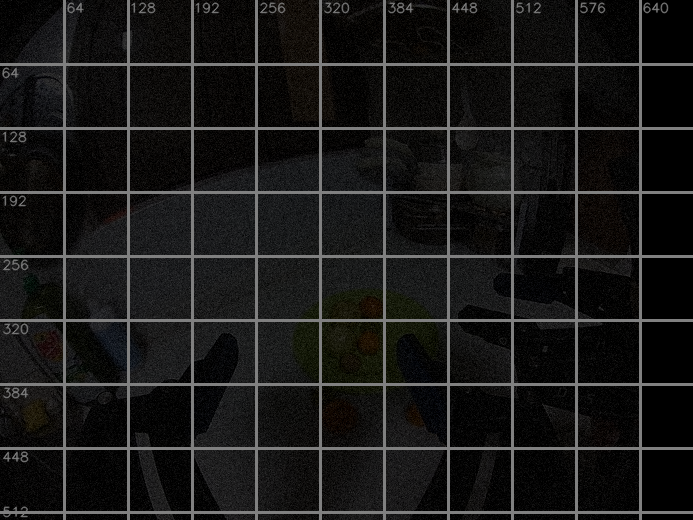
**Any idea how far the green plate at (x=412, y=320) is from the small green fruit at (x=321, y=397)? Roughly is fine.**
I'd say 193 millimetres.

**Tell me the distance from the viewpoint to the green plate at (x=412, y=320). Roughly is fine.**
367 millimetres or so.

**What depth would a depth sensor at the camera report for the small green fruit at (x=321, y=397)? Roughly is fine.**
Roughly 263 millimetres.

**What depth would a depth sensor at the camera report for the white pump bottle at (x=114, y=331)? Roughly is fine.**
Somewhere near 288 millimetres.

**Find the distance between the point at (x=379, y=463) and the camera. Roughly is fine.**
About 197 millimetres from the camera.

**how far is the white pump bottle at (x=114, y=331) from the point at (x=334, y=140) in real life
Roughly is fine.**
About 669 millimetres, straight-line.

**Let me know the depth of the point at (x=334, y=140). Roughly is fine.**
Approximately 603 millimetres.

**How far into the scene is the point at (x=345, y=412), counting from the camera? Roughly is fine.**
Estimated at 232 millimetres.

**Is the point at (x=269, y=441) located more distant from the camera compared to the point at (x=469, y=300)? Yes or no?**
No

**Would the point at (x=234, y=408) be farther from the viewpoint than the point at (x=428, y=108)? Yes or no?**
No

